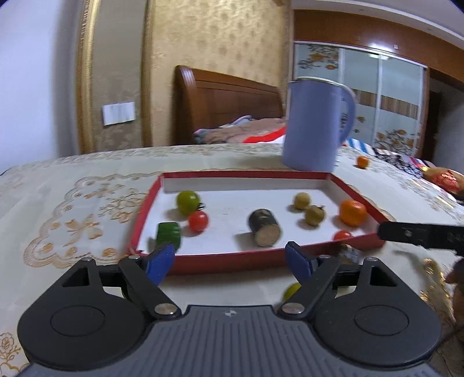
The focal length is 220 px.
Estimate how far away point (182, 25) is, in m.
1.036
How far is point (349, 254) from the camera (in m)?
0.191
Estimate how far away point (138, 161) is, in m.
0.509
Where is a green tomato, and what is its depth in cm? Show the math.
Pixel: (187, 200)
Endpoints: (176, 203), (199, 203)
Size in the image = 199 − 176 = 23 px
Real size ≈ 3.1 cm
Depth = focal length × real size / size in the image = 220 × 3.1 / 23 = 29.7 cm
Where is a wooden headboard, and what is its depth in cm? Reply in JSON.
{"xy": [210, 100], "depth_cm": 134.8}
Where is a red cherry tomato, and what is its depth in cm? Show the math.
Pixel: (199, 220)
Endpoints: (190, 229), (205, 214)
Size in the image = √((205 − 190)² + (229 − 214)²) = 21 px
Real size ≈ 2.6 cm
Depth = focal length × real size / size in the image = 220 × 2.6 / 21 = 27.2 cm
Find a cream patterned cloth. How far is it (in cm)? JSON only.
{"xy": [65, 210], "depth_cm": 28.3}
